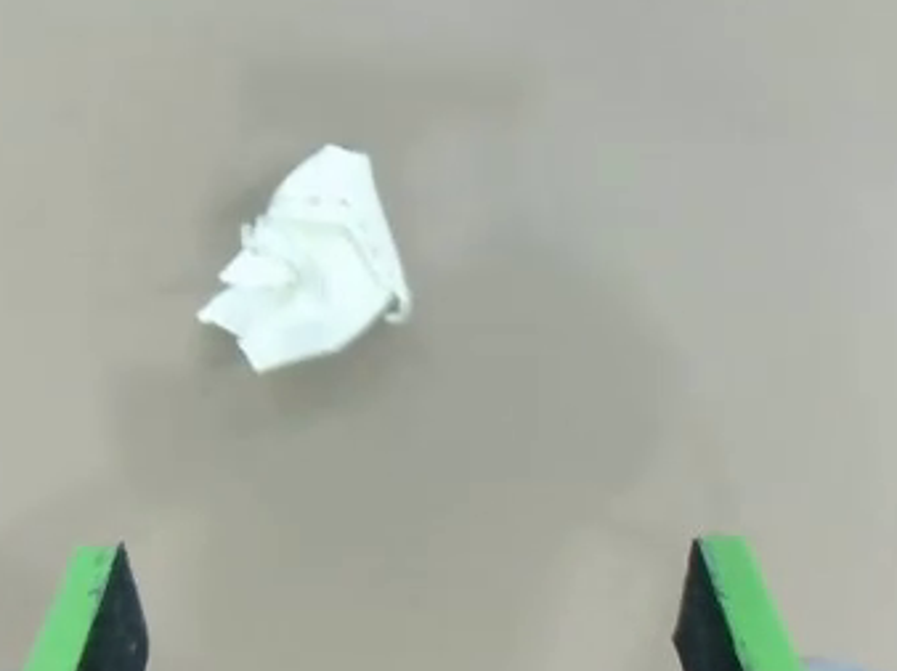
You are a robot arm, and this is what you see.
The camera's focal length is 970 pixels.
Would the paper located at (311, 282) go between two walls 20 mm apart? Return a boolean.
False
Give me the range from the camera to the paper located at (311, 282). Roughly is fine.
11 in
